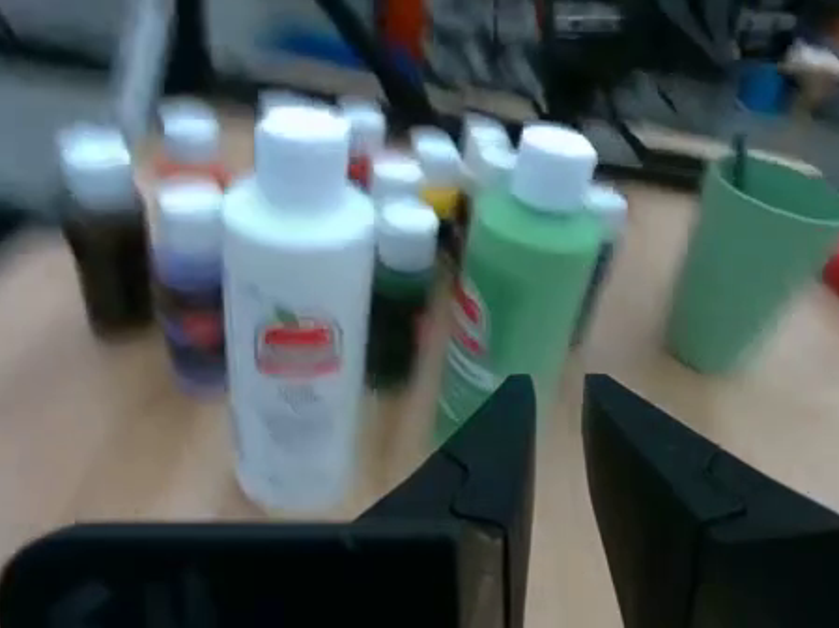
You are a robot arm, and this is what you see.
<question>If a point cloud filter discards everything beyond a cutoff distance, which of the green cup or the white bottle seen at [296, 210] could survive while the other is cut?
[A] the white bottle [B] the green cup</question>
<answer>[A]</answer>
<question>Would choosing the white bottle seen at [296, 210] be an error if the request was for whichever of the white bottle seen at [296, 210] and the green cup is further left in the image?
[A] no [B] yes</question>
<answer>[A]</answer>
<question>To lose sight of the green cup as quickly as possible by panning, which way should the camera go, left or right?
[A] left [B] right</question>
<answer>[A]</answer>
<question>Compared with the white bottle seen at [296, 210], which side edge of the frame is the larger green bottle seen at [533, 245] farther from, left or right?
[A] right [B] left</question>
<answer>[B]</answer>
